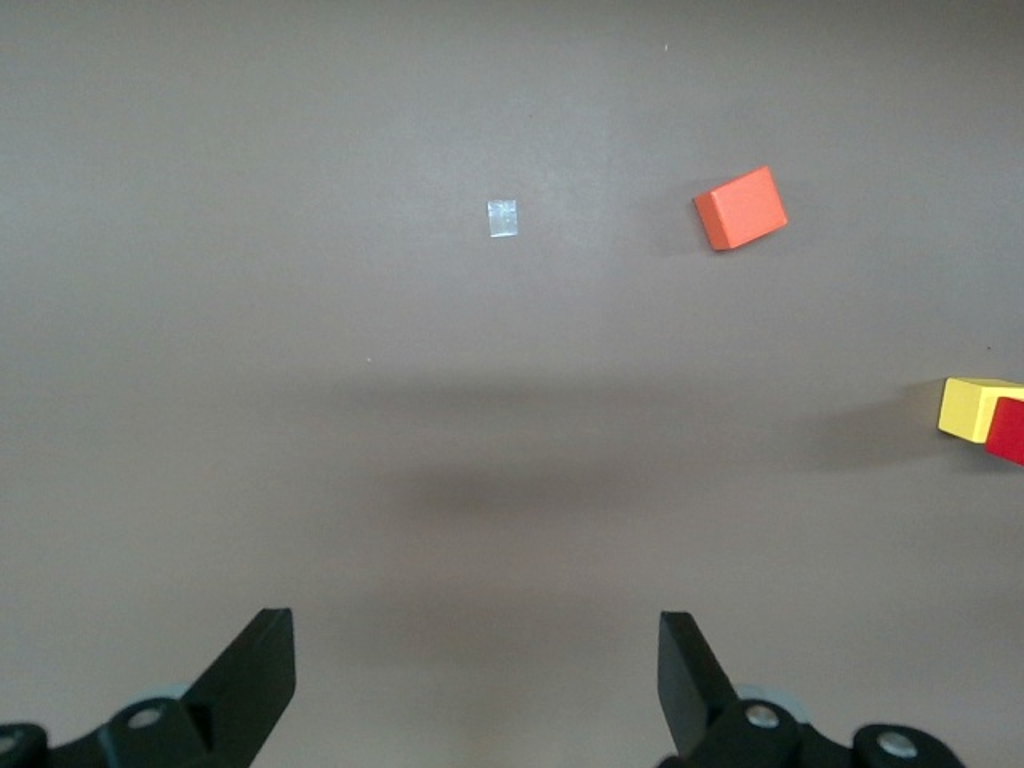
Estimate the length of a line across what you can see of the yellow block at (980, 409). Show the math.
Real size: about 5.6 cm
Edges: (975, 442), (986, 379)
Size in pixels = sqrt((986 - 975)^2 + (442 - 379)^2) = 64 px
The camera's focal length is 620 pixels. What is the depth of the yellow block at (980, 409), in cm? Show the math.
Distance = focal length * real size / size in pixels = 620 * 5.6 / 64 = 54.2 cm
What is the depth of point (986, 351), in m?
0.560
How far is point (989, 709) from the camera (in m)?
0.631
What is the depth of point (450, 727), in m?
0.634
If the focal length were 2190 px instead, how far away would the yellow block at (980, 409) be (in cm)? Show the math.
Distance = focal length * real size / size in pixels = 2190 * 5.6 / 64 = 191.6 cm
